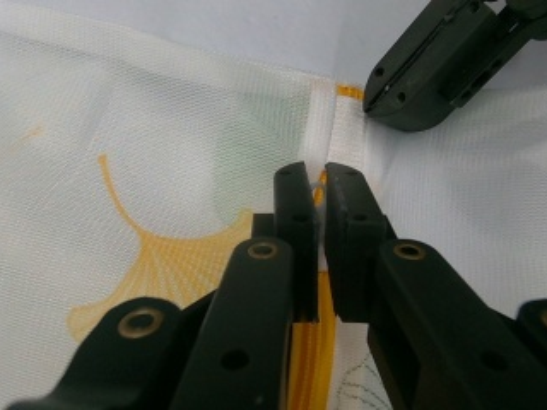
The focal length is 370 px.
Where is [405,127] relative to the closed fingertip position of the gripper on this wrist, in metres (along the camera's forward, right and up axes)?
(0.004, 0.031, 0.019)

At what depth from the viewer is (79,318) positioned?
102mm

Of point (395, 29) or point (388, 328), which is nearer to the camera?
point (388, 328)

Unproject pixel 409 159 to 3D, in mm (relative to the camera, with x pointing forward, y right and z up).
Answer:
(117, 44, 15)

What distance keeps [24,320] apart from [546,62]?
0.189 meters

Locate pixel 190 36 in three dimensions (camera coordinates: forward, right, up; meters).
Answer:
(0.130, -0.029, 0.058)

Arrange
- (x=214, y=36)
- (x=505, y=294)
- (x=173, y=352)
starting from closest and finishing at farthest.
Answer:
(x=173, y=352), (x=505, y=294), (x=214, y=36)

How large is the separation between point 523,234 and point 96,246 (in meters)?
0.127

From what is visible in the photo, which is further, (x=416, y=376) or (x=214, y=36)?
(x=214, y=36)

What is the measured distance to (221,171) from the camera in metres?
0.114

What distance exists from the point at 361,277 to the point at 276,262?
18 mm

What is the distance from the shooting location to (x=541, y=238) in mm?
107

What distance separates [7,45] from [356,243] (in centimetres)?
13.4

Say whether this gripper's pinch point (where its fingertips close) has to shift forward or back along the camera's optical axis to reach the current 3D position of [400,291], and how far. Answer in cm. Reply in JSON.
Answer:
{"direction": "back", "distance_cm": 5.3}

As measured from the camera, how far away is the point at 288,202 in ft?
0.255

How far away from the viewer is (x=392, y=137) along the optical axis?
0.117m

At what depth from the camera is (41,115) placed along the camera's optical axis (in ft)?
0.391

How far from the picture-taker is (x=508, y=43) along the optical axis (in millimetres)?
88

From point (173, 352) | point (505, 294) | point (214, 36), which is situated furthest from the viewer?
point (214, 36)

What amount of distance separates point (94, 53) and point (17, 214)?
0.189 feet

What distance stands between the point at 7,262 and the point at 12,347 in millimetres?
23

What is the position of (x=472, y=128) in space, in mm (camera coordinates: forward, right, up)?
(118, 65, 25)

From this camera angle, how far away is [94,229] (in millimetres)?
109

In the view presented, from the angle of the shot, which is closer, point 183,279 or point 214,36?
point 183,279

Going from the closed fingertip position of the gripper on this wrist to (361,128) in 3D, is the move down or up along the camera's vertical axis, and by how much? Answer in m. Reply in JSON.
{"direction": "up", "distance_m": 0.019}

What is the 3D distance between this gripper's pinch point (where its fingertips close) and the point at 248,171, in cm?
1.9

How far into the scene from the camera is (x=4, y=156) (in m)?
0.115
